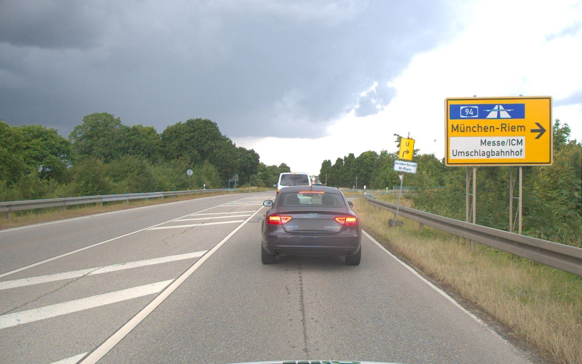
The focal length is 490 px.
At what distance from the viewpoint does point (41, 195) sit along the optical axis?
2227 centimetres

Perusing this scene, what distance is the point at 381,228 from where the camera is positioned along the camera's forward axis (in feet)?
46.0

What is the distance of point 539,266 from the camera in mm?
6673

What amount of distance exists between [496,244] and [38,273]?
737 centimetres

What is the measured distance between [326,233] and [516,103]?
604cm

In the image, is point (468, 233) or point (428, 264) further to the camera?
point (468, 233)

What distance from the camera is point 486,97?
36.6 feet

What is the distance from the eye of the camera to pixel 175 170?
4869cm

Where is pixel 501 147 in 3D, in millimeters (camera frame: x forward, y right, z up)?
(11126, 4678, 675)

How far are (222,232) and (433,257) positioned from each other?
7429 mm

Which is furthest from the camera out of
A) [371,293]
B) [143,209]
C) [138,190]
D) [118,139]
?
[118,139]

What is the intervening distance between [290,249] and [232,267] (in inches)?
46.5

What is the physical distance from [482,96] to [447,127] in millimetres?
1122

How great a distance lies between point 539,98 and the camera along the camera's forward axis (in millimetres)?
11086

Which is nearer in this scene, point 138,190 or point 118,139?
point 138,190

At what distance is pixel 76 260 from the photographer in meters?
9.24

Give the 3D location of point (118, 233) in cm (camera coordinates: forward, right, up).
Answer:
(1403, -508, -147)

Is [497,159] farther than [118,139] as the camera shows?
No

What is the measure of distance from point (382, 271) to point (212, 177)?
6249cm

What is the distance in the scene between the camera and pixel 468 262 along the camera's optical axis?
830 centimetres

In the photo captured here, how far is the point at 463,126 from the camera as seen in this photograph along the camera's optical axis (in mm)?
11187

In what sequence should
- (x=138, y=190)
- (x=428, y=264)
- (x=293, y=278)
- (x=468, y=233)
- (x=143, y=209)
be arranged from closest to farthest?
(x=293, y=278) < (x=428, y=264) < (x=468, y=233) < (x=143, y=209) < (x=138, y=190)

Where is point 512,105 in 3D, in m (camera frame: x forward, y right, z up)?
(11.12, 4.92, 1.59)
